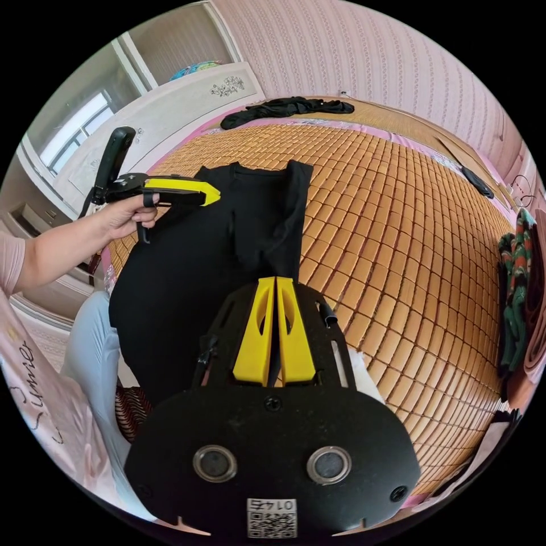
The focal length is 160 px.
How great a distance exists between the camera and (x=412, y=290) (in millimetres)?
153

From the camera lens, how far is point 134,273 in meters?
0.262

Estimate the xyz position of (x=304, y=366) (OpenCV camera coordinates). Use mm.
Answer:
(13, 37, 60)

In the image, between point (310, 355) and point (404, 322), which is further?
point (404, 322)

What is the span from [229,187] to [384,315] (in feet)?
1.169

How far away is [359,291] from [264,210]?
0.630 ft

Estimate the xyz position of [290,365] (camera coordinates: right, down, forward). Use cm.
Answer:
(0.7, 3.7, 6.1)

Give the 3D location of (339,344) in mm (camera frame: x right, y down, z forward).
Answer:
(32, 31, 69)

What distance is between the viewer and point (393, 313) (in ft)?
0.497

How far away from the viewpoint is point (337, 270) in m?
0.190

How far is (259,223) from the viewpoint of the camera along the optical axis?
0.243 metres

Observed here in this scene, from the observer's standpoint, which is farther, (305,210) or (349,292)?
(305,210)

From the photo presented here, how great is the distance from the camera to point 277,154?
1.069 feet

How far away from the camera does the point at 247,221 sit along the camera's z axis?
0.250 m

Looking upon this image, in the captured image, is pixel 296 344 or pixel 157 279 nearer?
pixel 296 344

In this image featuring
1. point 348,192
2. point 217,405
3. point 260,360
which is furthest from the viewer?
point 348,192

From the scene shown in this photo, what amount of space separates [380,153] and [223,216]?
404 mm

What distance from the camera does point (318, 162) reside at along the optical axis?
0.918 feet

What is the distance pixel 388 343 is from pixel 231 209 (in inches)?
12.41

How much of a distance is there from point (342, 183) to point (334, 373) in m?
0.298

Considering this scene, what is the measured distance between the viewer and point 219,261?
0.236 metres

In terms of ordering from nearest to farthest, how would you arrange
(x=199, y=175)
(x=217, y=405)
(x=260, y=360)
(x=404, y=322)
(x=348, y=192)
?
(x=217, y=405)
(x=260, y=360)
(x=404, y=322)
(x=348, y=192)
(x=199, y=175)

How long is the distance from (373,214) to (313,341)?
22.9 cm
